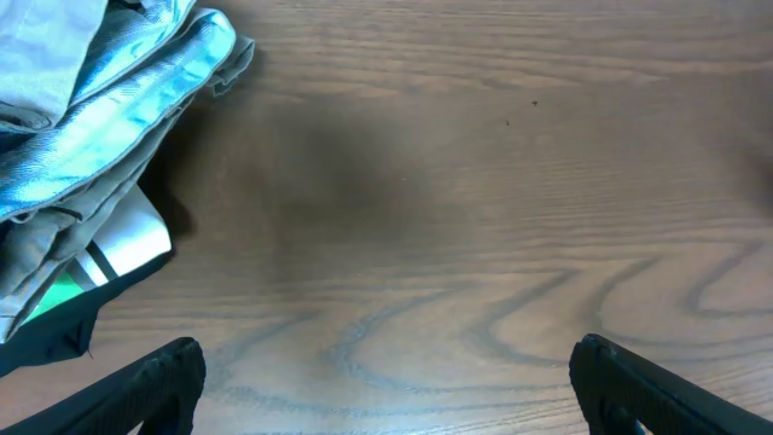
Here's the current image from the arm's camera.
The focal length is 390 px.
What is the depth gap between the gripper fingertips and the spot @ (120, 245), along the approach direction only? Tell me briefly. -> 5.2 inches or so.
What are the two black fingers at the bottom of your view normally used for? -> They are normally used for gripping and holding objects.
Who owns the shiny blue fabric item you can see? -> Can't tell from the photo
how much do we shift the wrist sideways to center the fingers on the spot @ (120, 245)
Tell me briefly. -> Approximately 6.4 inches to the left.
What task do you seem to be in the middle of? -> Possibly handling or sorting fabric items
